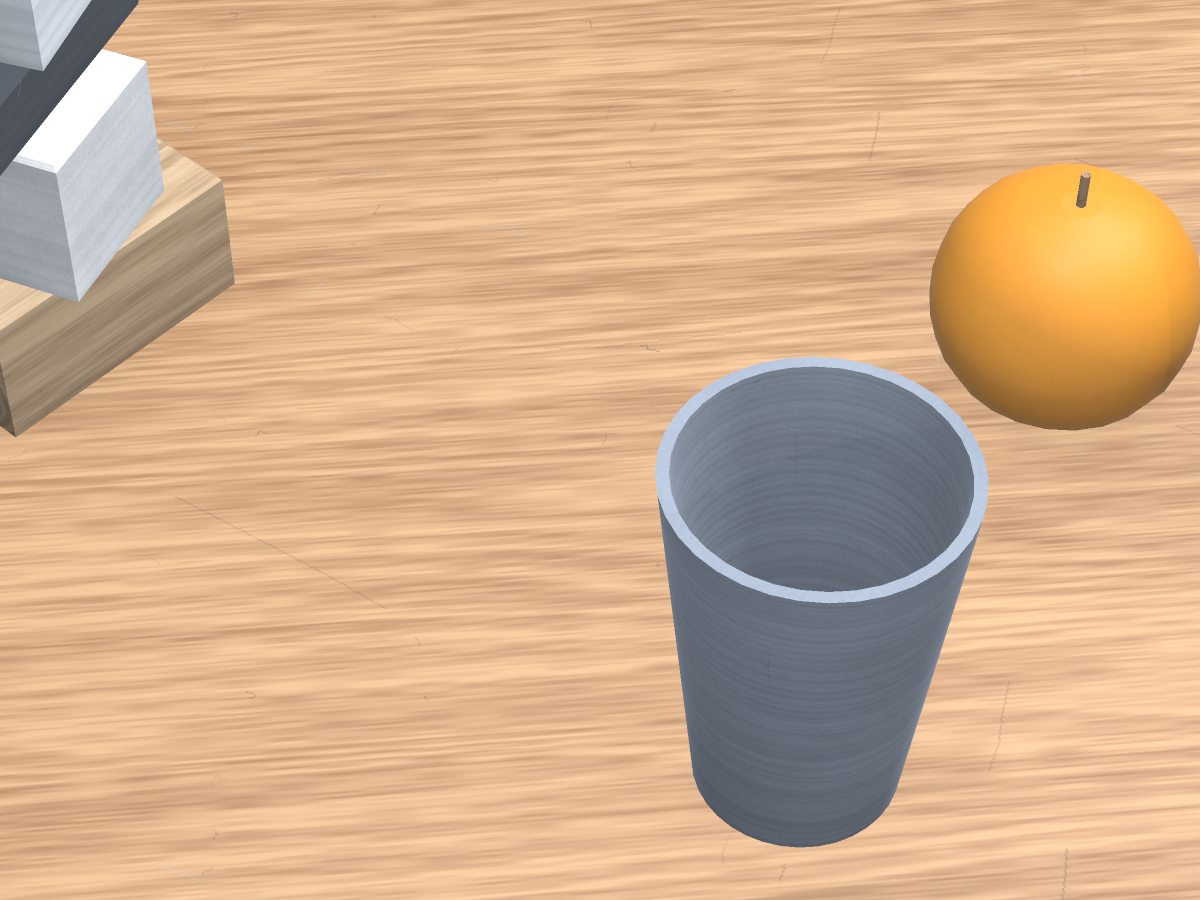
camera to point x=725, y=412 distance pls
640 millimeters
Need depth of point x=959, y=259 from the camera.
738 millimeters
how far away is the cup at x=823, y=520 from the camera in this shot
670 millimeters
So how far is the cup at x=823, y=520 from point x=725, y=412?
45 millimeters
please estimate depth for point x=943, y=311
743 millimeters
